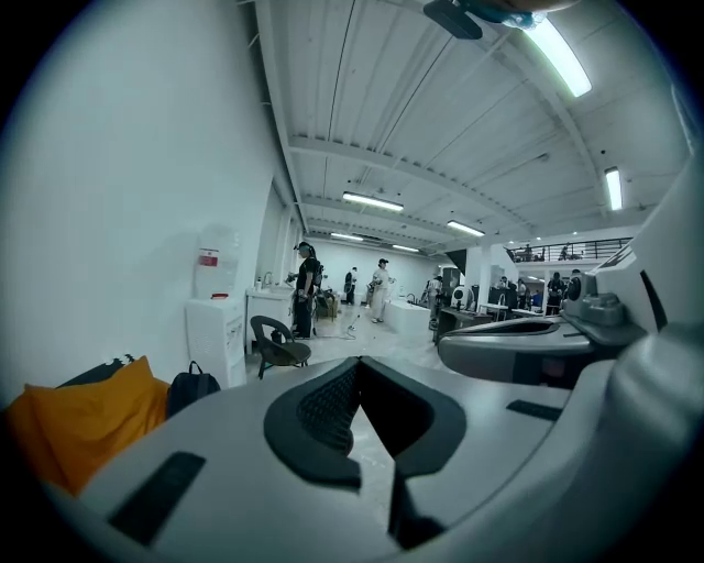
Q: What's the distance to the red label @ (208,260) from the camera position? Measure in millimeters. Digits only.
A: 794
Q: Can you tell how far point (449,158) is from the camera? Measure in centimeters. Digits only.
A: 192.4
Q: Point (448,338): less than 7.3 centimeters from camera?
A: No.
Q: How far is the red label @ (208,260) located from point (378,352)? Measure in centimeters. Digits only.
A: 250.9
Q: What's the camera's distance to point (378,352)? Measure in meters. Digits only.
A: 2.523
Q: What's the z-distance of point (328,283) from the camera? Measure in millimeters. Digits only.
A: 4740
